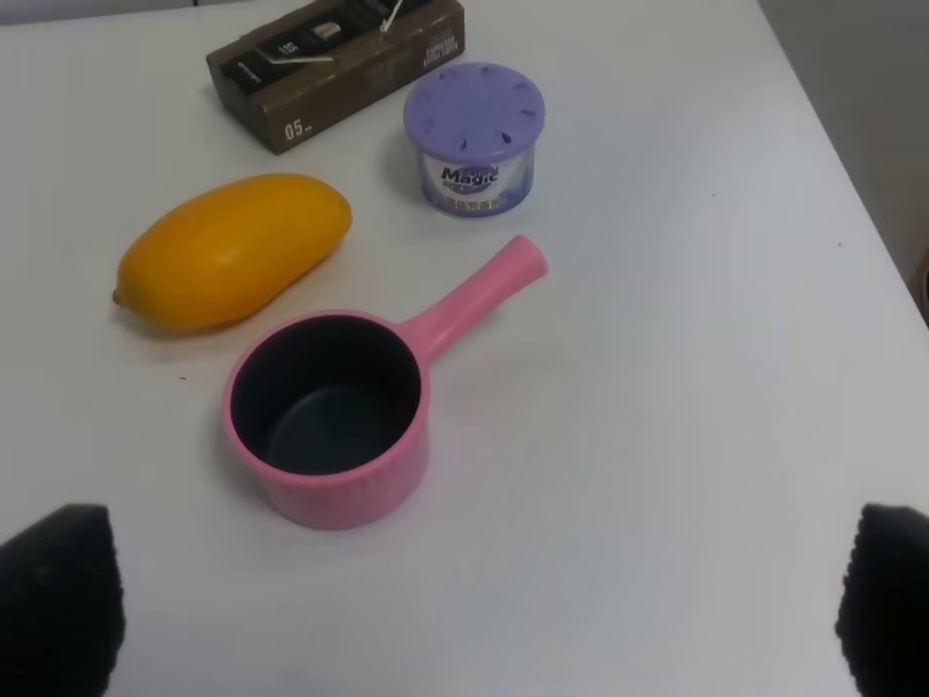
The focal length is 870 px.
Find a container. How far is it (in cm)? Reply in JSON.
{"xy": [475, 138], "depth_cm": 45.5}
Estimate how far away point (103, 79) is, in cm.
57.4
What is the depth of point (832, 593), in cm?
36.3
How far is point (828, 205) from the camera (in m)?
0.493
